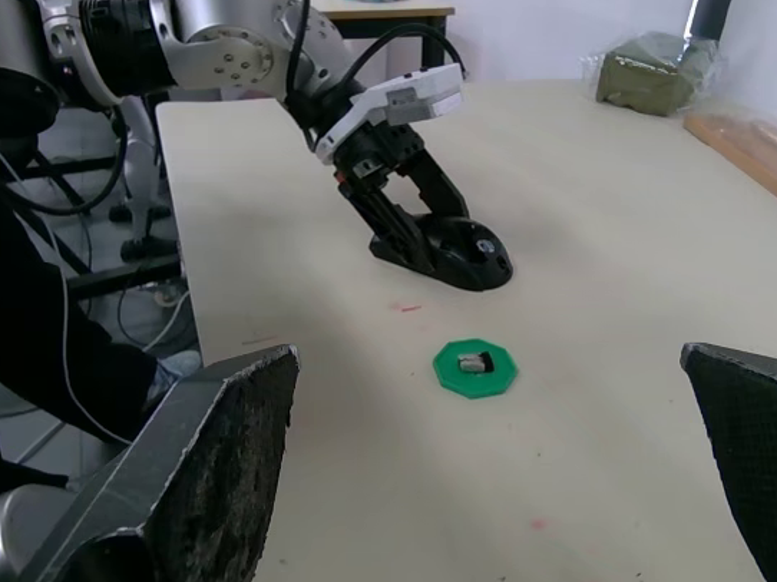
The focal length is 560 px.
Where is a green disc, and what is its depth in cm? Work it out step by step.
Location: (470, 384)
Endpoints: (437, 354), (511, 382)
Apparent size = √((511 − 437)² + (382 − 354)²) = 79 px
Actual size ≈ 4.6 cm
Depth = focal length × actual size ÷ apparent size = 560 × 4.6 ÷ 79 = 32.6 cm
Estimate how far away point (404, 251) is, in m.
0.40
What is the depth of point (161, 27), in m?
0.34
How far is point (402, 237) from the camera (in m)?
0.39
